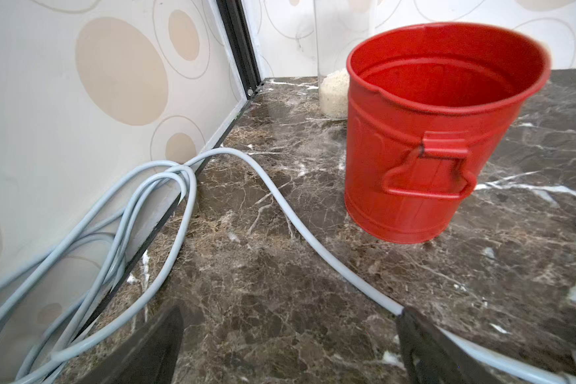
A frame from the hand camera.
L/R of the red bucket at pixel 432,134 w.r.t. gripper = right
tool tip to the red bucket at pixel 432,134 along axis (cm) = 4.0
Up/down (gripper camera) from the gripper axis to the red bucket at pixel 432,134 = up
